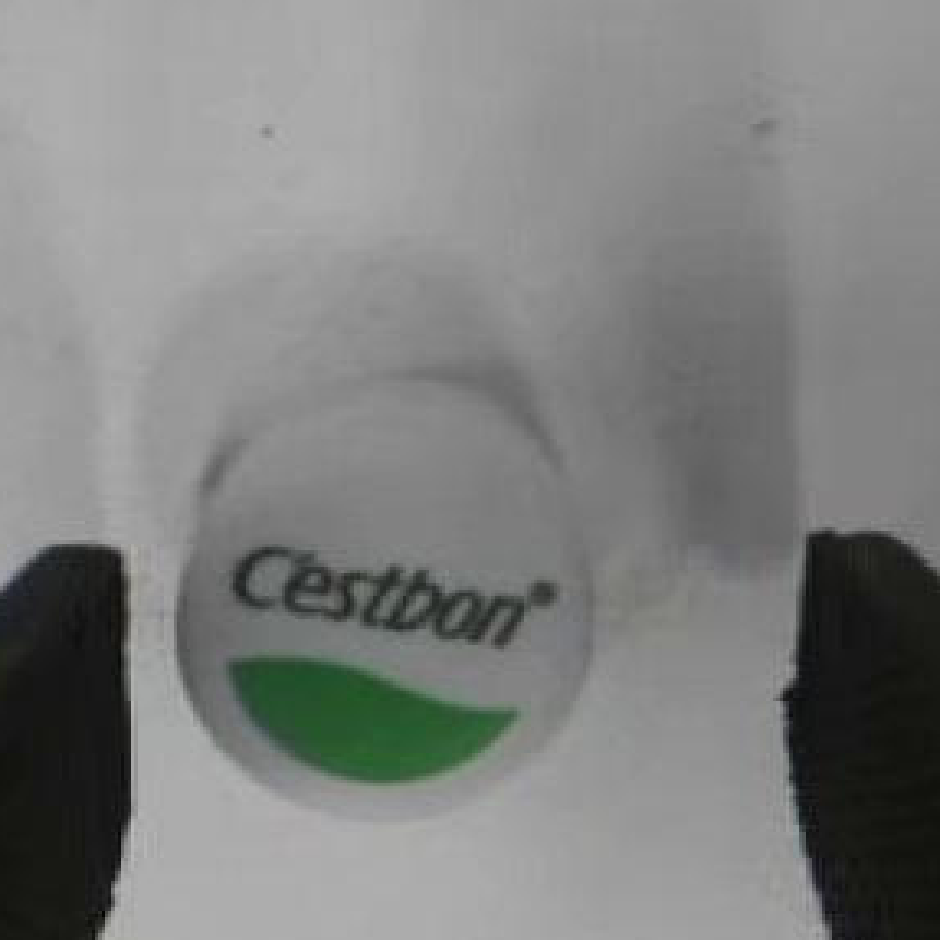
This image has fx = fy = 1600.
Is the breadth of the cap at 375,633 smaller than 4.6 centimeters?
Yep.
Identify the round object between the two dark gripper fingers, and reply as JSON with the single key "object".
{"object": "bottle cap"}
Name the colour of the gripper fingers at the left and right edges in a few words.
Black
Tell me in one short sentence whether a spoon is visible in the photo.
No, there is no spoon in view.
